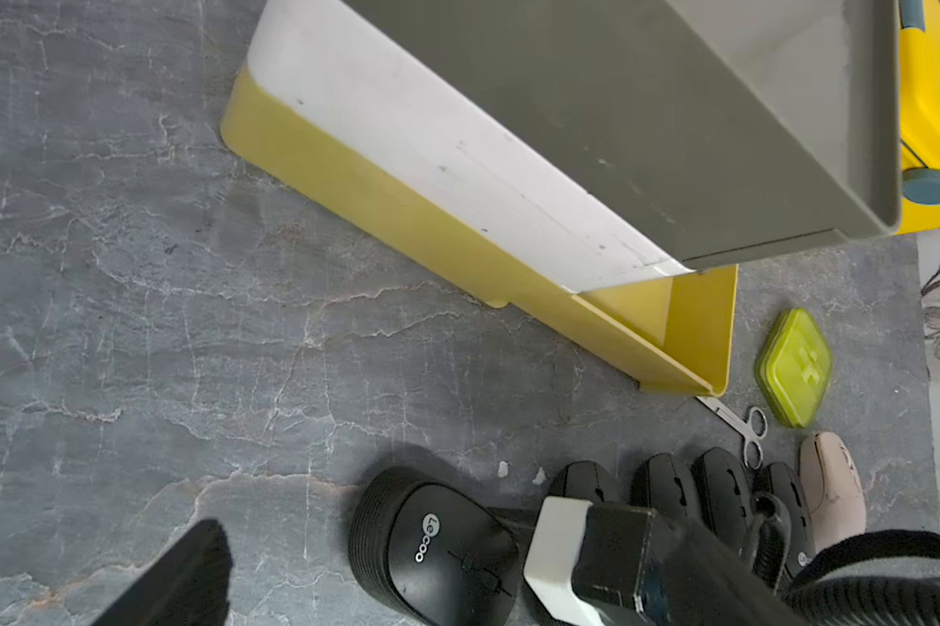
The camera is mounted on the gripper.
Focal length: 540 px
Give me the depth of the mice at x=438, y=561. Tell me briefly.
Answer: Close to 26.3 centimetres.
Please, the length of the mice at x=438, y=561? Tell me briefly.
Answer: Roughly 9.5 centimetres.
